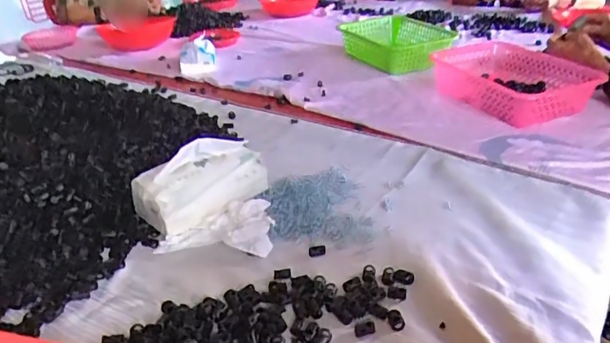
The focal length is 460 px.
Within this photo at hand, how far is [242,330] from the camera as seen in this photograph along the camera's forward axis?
1.467 ft

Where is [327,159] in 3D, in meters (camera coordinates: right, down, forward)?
(0.040, -0.022, 0.831)

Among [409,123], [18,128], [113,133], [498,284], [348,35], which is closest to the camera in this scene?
[498,284]

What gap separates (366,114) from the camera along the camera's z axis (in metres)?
0.974

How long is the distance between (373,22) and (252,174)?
1111 millimetres

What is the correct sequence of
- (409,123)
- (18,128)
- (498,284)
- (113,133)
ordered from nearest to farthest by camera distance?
(498,284)
(113,133)
(18,128)
(409,123)

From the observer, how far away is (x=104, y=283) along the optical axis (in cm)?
51.9

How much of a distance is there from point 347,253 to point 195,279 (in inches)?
7.01

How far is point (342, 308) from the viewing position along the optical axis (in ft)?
1.549

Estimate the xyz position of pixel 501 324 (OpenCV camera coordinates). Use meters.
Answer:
(0.194, 0.151, 0.452)

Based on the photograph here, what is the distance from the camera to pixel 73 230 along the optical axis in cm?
56.6

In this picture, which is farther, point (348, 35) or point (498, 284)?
point (348, 35)

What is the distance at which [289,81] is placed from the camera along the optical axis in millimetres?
1059

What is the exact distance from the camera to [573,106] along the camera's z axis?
0.878 m

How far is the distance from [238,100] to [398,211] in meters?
0.510

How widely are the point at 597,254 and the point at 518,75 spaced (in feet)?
1.958

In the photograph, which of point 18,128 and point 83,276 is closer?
point 83,276

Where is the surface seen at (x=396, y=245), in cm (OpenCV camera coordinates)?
(11.1, 9.0, 56.0)

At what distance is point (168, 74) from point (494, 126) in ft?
2.452

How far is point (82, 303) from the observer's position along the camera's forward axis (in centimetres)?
49.2

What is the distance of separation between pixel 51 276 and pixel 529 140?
2.485 feet

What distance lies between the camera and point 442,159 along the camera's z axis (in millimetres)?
741

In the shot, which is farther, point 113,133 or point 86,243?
point 113,133
